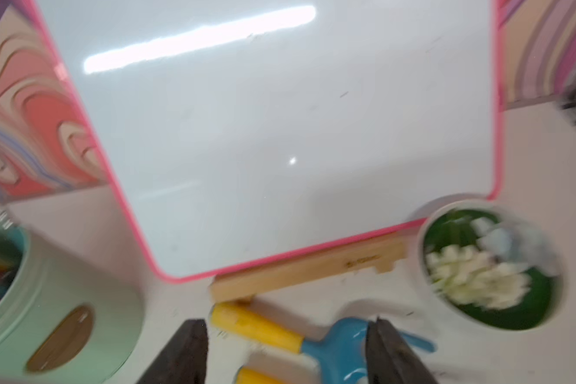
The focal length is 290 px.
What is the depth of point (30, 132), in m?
0.430
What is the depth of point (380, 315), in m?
0.292
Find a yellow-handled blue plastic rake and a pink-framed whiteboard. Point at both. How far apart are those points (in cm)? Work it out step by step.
Yellow-handled blue plastic rake: pixel (335, 344), depth ≈ 26.5 cm
Pink-framed whiteboard: pixel (263, 91), depth ≈ 24.3 cm
Gap in the image plane ≈ 21.8 cm
Depth gap = 26.5 - 24.3 = 2.2 cm
Straight-line distance = sqrt(gap in the image plane^2 + depth gap^2) = sqrt(21.8^2 + 2.2^2) = 21.9 cm
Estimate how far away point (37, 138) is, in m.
0.437
